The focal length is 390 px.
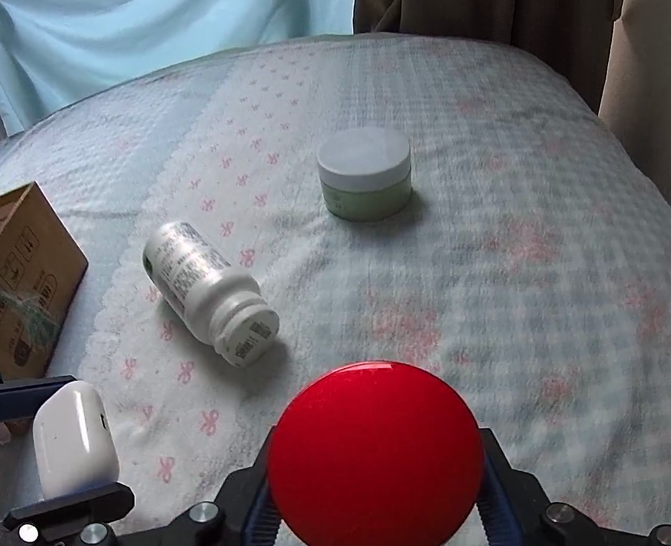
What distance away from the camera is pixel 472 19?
23.58 inches

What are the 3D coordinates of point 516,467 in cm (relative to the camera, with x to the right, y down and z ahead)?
(8.6, 9.1, 15.4)

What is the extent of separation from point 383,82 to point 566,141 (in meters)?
0.225

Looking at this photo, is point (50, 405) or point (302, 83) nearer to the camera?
point (50, 405)

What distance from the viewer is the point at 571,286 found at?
216 millimetres

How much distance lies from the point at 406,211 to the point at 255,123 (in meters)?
0.224

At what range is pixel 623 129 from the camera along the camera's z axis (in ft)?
1.748

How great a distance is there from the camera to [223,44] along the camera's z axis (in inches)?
33.31

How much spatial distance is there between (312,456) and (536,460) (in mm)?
137

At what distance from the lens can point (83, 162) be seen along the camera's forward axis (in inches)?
17.56

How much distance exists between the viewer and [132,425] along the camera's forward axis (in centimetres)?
20.1

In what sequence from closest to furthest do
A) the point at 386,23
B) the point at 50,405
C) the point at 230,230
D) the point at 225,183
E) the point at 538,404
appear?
the point at 50,405 < the point at 538,404 < the point at 230,230 < the point at 225,183 < the point at 386,23

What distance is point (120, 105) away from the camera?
22.01 inches

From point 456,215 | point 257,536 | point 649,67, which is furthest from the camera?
point 649,67

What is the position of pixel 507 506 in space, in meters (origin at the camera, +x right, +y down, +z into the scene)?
(0.035, 0.047, 0.063)

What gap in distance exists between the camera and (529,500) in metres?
0.064

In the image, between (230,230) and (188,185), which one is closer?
(230,230)

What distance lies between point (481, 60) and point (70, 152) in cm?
62.6

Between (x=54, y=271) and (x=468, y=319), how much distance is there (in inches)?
12.44

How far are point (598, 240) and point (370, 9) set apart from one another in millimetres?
653

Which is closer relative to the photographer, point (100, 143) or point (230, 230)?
point (230, 230)

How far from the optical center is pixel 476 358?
0.645 feet

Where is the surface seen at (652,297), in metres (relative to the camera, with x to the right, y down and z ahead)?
(0.214, 0.007, 0.201)
